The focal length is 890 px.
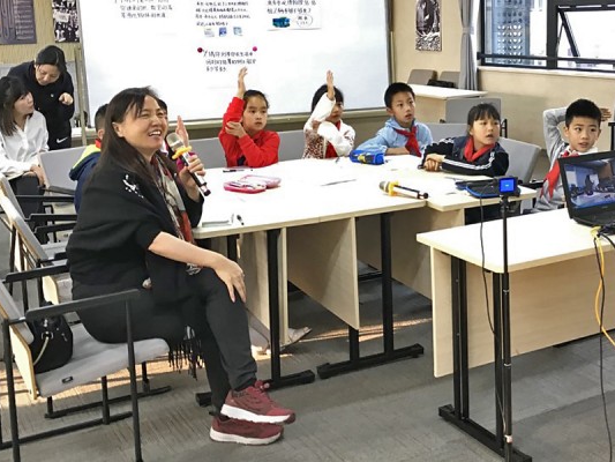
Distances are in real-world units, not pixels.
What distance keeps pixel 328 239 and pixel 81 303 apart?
51.9 inches

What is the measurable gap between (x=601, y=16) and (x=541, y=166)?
1.75 metres

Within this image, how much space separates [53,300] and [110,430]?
0.52 meters

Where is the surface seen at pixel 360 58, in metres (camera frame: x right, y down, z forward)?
(0.39, -1.27, 6.55)

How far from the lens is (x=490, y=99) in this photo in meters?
7.24

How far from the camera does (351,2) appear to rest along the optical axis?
640 centimetres

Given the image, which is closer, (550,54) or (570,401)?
(570,401)

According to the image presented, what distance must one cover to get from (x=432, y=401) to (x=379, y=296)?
128 centimetres

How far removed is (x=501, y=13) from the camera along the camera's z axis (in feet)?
29.8

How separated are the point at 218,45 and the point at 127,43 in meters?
0.63

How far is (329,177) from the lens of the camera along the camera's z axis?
13.4 feet

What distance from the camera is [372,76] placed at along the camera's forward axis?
6.63 metres

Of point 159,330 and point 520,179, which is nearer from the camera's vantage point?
point 159,330

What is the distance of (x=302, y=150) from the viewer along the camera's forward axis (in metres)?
4.98

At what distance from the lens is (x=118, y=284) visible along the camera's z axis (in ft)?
9.38

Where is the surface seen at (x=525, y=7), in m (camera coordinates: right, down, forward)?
(2.14, -2.19, 8.76)

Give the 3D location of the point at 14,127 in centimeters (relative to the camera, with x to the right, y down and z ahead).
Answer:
(-165, -58, 501)

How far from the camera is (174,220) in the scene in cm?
299

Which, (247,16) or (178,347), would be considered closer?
(178,347)

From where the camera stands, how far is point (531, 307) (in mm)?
3111

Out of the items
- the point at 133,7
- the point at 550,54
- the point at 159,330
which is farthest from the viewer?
the point at 550,54

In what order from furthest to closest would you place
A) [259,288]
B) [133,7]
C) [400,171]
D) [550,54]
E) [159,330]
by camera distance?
[550,54] → [133,7] → [400,171] → [259,288] → [159,330]

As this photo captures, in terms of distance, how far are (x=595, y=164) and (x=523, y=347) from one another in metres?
0.68
